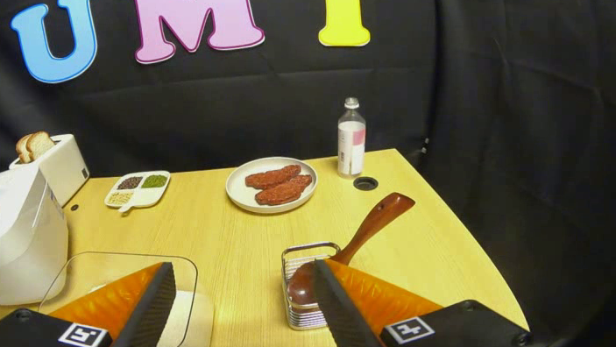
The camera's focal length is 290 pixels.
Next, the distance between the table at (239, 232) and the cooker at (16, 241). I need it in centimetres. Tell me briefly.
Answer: About 38.5 centimetres apart.
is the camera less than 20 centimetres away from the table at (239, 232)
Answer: no
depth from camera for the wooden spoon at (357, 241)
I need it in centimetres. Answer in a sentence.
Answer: It's about 28.8 centimetres away.
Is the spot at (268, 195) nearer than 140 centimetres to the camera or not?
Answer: yes
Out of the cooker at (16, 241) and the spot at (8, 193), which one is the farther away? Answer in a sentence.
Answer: The spot at (8, 193) is the more distant one.
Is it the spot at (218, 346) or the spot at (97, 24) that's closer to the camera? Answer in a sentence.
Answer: The spot at (218, 346) is nearer.
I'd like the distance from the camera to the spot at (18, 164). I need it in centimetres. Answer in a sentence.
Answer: It's about 43.0 centimetres away.
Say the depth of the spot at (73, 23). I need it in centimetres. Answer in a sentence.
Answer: It's 45.6 centimetres away.
